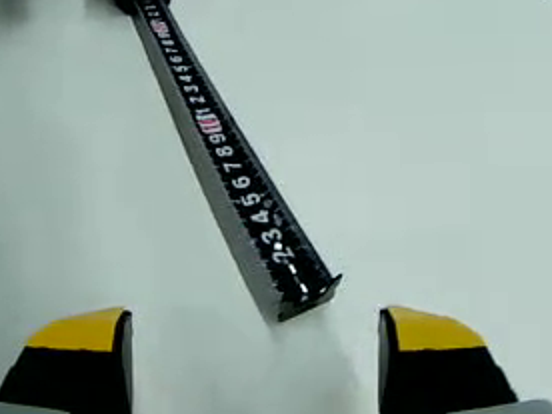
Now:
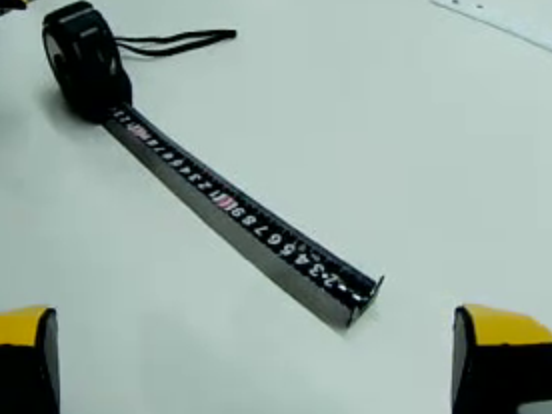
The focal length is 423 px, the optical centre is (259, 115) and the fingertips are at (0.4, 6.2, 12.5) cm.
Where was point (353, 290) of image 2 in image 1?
[302, 278]
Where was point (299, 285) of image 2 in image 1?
[242, 247]
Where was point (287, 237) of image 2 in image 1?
[256, 184]
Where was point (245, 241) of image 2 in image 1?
[208, 174]
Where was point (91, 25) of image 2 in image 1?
out of view
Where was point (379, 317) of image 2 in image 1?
[320, 322]
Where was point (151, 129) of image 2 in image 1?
[173, 28]
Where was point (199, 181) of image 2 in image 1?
[193, 93]
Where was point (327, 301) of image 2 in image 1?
[264, 280]
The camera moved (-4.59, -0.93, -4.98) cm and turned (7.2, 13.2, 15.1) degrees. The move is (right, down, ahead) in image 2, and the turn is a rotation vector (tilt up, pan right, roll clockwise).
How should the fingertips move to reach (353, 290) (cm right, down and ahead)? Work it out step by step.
Same point in image 1: (302, 278)
Lens distortion: noticeable, but triangulation still works here
With the camera's turn undone = (302, 278) rotated by (-7.2, -13.2, -15.1) degrees = (255, 335)
Shift in x = 255 - 353 = -98 px
Pixels from centre = 255 - 259 = -4 px
Depth = (focal length * move right - pixels from centre * move ahead) / shift = (423 * (-4.59) - (-4) * (-4.98)) / (-98) = (-1941.57 - 19.92) / (-98) = -1961.49 / (-98) = 20.0 cm
Right of the camera ~ 4.8 cm
Down from the camera ~ 9.0 cm
From the fingertips = (right, down, depth) - fingertips = (4.8, 9.0, 20.0) - (0.4, 6.2, 12.5) = (4.4, 2.8, 7.5) cm
Between the fingers? no
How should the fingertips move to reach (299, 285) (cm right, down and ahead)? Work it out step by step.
Same point in image 1: (242, 247)
Lens distortion: small
With the camera's turn undone = (242, 247) rotated by (-7.2, -13.2, -15.1) degrees = (185, 326)
Shift in x = 185 - 299 = -114 px
Pixels from centre = 185 - 259 = -74 px
Depth = (focal length * move right - pixels from centre * move ahead) / shift = (423 * (-4.59) - (-74) * (-4.98)) / (-114) = (-1941.57 - 368.52) / (-114) = -2310.09 / (-114) = 20.3 cm
Right of the camera ~ 2.0 cm
Down from the camera ~ 8.6 cm
From the fingertips = (right, down, depth) - fingertips = (2.0, 8.6, 20.3) - (0.4, 6.2, 12.5) = (1.6, 2.4, 7.8) cm
Between the fingers? no
